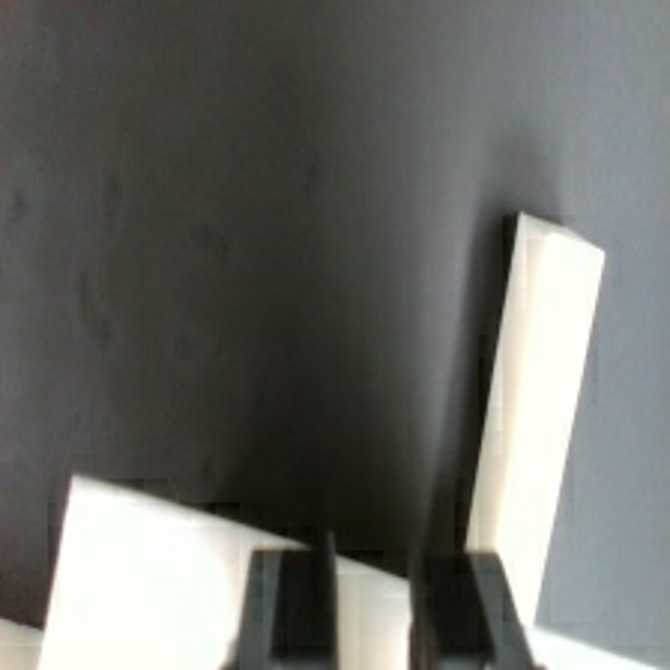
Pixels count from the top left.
**Compute the depth of the point at (620, 465) in camera coordinates. Tell me briefly.**
The depth is 216 millimeters.

**How far does the camera sit from the point at (563, 524)? Tell me briefly.**
220 millimeters or so.

**At what distance from the camera does the point at (456, 112) appear? Tell me briefly.**
Depth: 191 millimeters.

**Depth estimate for the point at (599, 420), please. Tell me briefly.**
The point at (599, 420) sits about 212 millimeters away.

**please estimate depth for the point at (459, 246)
Tell me briefly.**
Approximately 199 millimeters.

**Estimate the distance that separates the point at (563, 524) and the point at (264, 426). Tell me briefly.**
Around 140 millimeters.

**What is the distance between the camera and the point at (372, 249)? Tell me briefly.**
About 199 millimeters.

